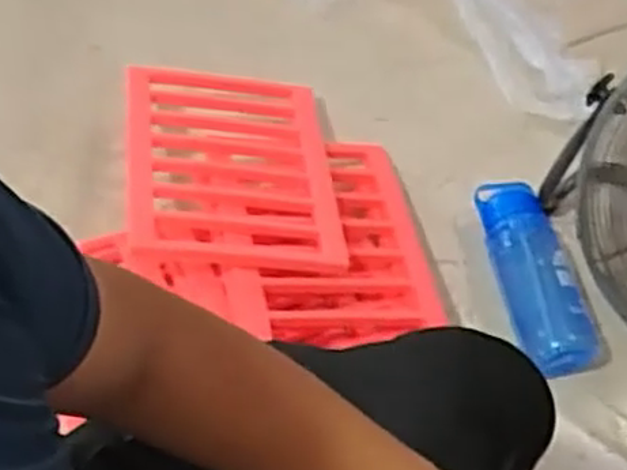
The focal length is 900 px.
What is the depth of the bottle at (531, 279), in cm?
131.2
